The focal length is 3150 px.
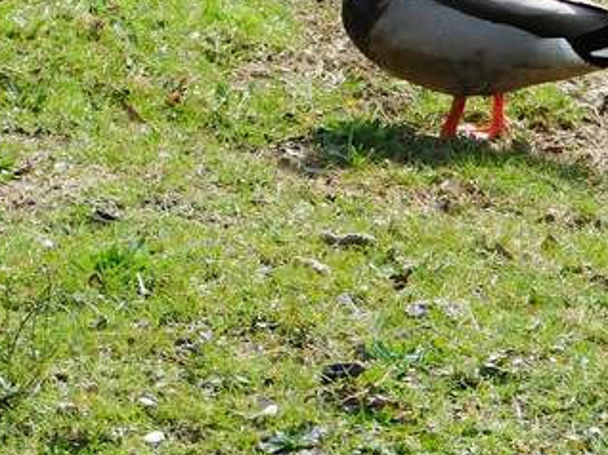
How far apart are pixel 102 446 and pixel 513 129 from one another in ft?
19.9

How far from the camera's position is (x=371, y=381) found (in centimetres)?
1121

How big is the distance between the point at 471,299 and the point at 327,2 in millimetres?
6389

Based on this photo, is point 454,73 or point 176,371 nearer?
point 176,371

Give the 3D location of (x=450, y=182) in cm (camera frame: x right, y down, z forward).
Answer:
(68, -21, 1458)

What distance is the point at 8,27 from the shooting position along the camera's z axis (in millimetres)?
17224

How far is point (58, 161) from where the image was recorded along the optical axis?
14.3 m

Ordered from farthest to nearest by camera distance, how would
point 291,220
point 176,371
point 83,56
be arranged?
1. point 83,56
2. point 291,220
3. point 176,371

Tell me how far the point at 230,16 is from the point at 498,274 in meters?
5.13

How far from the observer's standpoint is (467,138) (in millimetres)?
15754

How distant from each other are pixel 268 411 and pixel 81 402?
2.10 ft

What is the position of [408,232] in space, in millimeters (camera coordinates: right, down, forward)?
(444, 20, 13407)

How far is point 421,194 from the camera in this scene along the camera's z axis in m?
14.3

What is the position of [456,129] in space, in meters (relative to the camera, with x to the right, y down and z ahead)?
(0.76, -0.49, 15.70)

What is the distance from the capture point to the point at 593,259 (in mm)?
13156

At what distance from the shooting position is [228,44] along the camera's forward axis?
671 inches

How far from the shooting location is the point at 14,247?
12.6 metres

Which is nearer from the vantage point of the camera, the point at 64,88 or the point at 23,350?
the point at 23,350

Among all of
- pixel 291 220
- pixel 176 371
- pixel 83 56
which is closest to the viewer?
pixel 176 371

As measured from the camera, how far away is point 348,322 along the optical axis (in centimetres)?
1190

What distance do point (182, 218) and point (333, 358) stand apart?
2.13 metres

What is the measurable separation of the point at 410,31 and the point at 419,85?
2.38ft

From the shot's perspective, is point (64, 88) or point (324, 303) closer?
point (324, 303)
